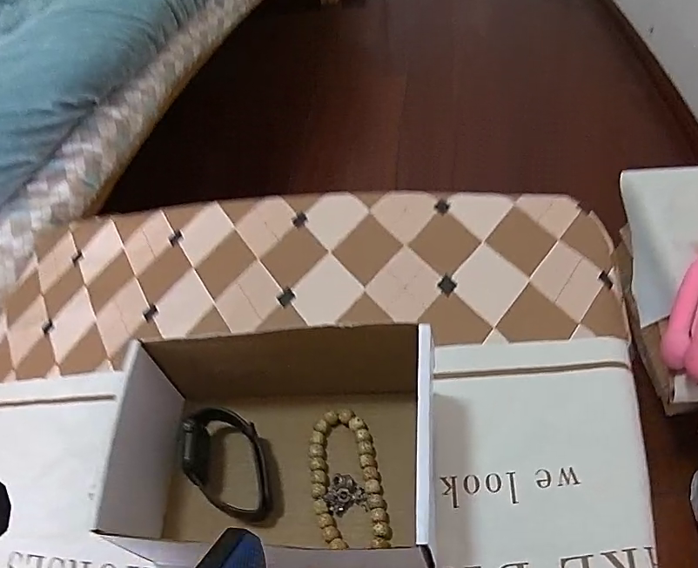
**Depth check: which is nearer the camera, the point at column 371, row 138 or the point at column 588, row 258? Answer in a sentence.**
Of the point at column 371, row 138 and the point at column 588, row 258, the one in front from the camera's view is the point at column 588, row 258.

**Between the point at column 271, row 221 and the point at column 636, row 437, what's closest to the camera? Answer in a sentence.**
Of the point at column 271, row 221 and the point at column 636, row 437, the lower depth value goes to the point at column 636, row 437.

**Tell me if the point at column 391, row 295 is nearer to the camera than 30 inches. (yes/no)**
Yes

**Tell me how far into the scene the point at column 310, row 72 sits, measured from the camera. A rough figure will do. Answer in a sentence.**
The image puts the point at column 310, row 72 at a depth of 64 inches.

**The point at column 41, row 245: less than 9 inches from camera? (yes/no)**
No

